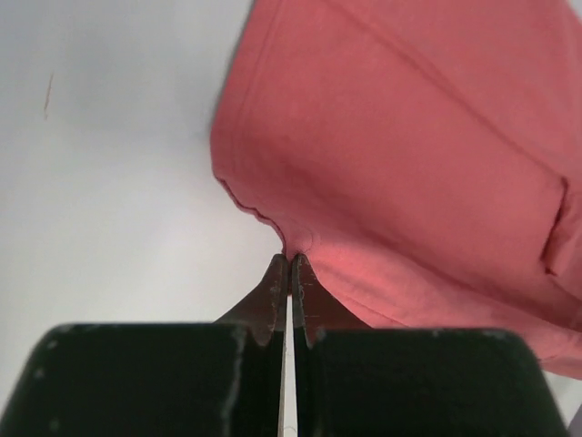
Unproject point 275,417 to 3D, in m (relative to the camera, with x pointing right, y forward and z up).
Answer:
(-0.003, 0.070, -0.040)

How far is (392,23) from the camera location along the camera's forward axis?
0.826ft

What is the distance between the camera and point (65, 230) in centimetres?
21.3

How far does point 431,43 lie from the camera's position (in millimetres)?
269

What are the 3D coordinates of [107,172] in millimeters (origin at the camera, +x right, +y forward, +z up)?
(-113, 213, 28)

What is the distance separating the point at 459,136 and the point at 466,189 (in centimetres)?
5.3

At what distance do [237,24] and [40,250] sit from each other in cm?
18.5

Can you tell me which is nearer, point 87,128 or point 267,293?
point 267,293

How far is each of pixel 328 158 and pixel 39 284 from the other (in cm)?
21.2

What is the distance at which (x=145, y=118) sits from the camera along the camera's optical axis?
21.4 cm

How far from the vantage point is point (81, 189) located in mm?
211

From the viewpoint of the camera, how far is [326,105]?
0.839ft

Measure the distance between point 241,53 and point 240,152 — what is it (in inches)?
2.48

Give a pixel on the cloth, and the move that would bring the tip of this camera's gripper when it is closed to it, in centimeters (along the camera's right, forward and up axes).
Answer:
[409,155], offset (10.1, 14.5, 7.1)

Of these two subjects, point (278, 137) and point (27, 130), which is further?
point (278, 137)

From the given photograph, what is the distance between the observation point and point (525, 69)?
1.019ft

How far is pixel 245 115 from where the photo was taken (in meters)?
0.236

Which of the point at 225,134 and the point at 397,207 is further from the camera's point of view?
the point at 397,207
